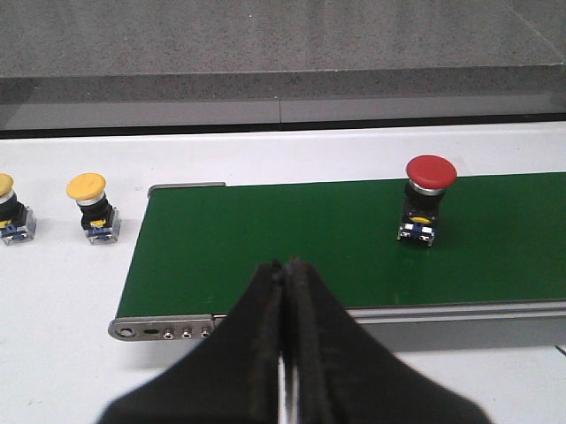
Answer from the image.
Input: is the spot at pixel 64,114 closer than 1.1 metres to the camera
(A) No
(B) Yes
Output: B
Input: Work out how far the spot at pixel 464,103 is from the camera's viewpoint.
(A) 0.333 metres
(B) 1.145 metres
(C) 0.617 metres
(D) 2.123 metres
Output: C
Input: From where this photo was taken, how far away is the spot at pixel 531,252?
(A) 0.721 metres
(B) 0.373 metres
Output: B
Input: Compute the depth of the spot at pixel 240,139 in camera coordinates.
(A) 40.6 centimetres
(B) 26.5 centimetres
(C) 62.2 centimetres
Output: C
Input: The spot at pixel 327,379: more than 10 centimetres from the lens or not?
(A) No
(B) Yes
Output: A
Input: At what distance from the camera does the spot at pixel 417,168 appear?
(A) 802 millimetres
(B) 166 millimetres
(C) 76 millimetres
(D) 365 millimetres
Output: D
